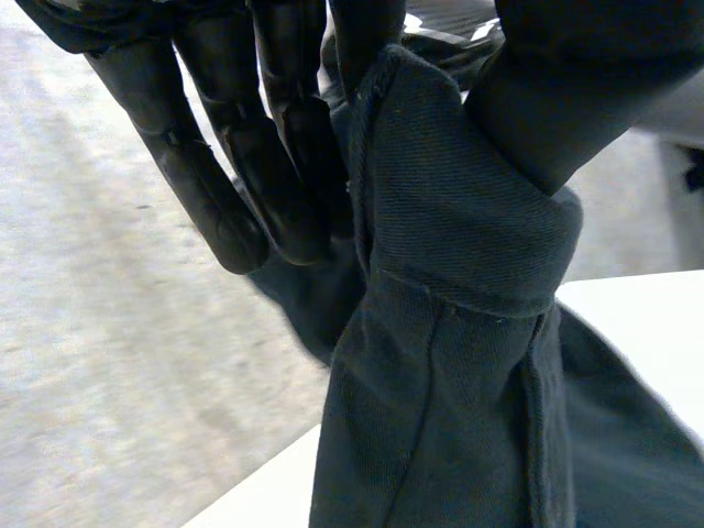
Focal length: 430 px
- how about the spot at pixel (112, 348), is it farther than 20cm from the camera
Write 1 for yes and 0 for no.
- 1
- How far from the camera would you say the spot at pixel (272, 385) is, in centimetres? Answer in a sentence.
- The distance from the camera to the spot at pixel (272, 385) is 68.2cm.
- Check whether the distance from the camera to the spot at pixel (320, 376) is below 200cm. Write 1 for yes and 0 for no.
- 1
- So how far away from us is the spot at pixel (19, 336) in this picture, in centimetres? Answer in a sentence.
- By my estimate, the spot at pixel (19, 336) is 52.9cm from the camera.
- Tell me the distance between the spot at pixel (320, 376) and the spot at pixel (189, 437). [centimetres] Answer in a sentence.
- The vector from the spot at pixel (320, 376) to the spot at pixel (189, 437) has a length of 21.8cm.
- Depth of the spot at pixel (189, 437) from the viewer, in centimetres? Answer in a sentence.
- The distance from the camera to the spot at pixel (189, 437) is 61.4cm.
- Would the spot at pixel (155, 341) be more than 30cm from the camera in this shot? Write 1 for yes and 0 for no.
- 1
